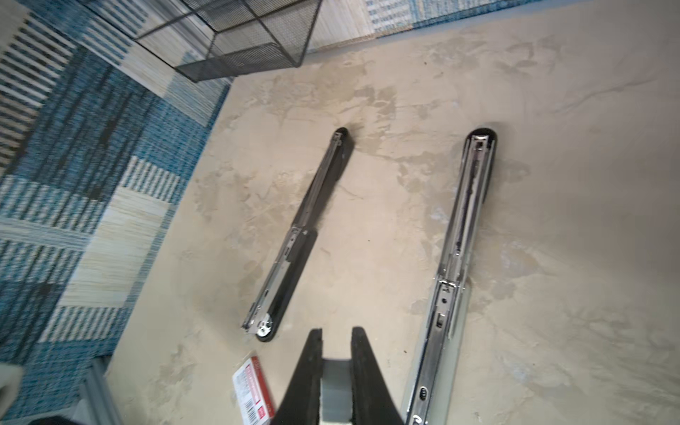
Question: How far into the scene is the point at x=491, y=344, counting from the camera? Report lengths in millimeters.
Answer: 203 millimeters

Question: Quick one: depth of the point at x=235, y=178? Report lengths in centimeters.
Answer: 47.5 centimeters

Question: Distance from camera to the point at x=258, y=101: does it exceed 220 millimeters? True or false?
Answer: True

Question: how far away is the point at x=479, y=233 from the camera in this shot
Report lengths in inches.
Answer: 9.1 inches

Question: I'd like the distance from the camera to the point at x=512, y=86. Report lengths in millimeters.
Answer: 257 millimeters

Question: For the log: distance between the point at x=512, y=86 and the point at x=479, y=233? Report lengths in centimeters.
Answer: 15.6 centimeters

